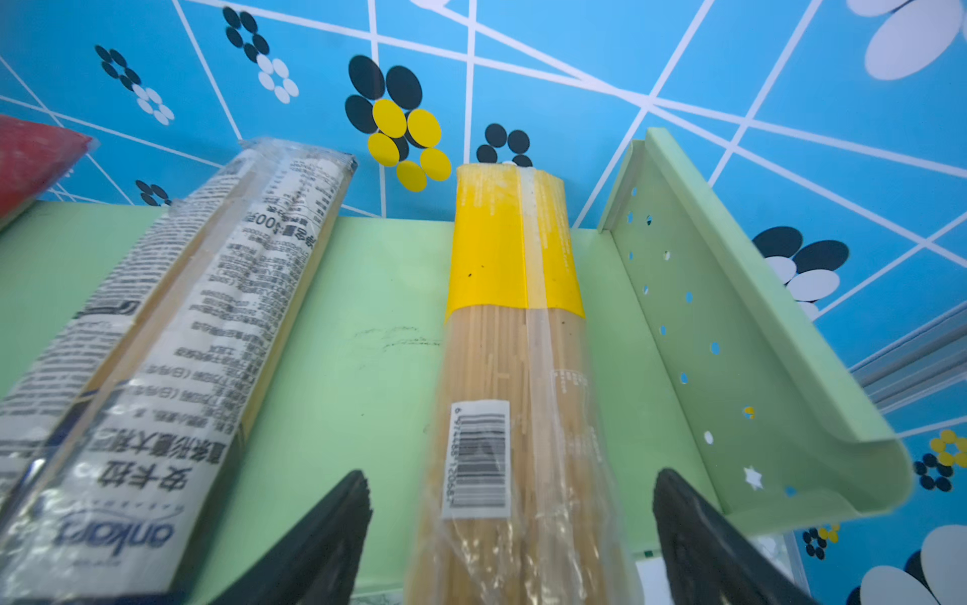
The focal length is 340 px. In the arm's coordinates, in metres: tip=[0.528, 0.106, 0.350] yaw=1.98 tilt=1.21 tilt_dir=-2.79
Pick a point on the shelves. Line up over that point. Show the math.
Shelves: pixel (365, 293)
Spot straight below the gripper: (491, 508)
Error right in the image ≈ -0.074 m
Error up in the image ≈ 0.108 m
Image right, in the arm's axes = (cos(yaw), sin(yaw)) = (cos(1.98), sin(1.98)) = (-0.398, 0.917)
Image up, in the arm's axes = (-sin(yaw), cos(yaw)) = (-0.917, -0.398)
Move = error right × image right + error up × image up = -0.074 × (-0.398, 0.917) + 0.108 × (-0.917, -0.398) = (-0.070, -0.111) m
New position = tip + move = (0.528, 0.106) + (-0.070, -0.111) = (0.458, -0.005) m
Distance to move = √((-0.070)² + (-0.111)²) = 0.131 m
Lined up before the move (within 0.02 m)? 0.131 ≥ 0.02, so no
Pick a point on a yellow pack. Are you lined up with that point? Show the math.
Yellow pack: pixel (515, 366)
Spot straight below the gripper: (491, 508)
Error right in the image ≈ 0.008 m
Error up in the image ≈ 0.050 m
Image right, in the arm's axes = (cos(yaw), sin(yaw)) = (cos(1.98), sin(1.98)) = (-0.398, 0.917)
Image up, in the arm's axes = (-sin(yaw), cos(yaw)) = (-0.917, -0.398)
Move = error right × image right + error up × image up = 0.008 × (-0.398, 0.917) + 0.050 × (-0.917, -0.398) = (-0.049, -0.013) m
New position = tip + move = (0.528, 0.106) + (-0.049, -0.013) = (0.479, 0.093) m
Distance to move = √((-0.049)² + (-0.013)²) = 0.051 m
Lined up (within 0.02 m)? 0.051 ≥ 0.02, so no
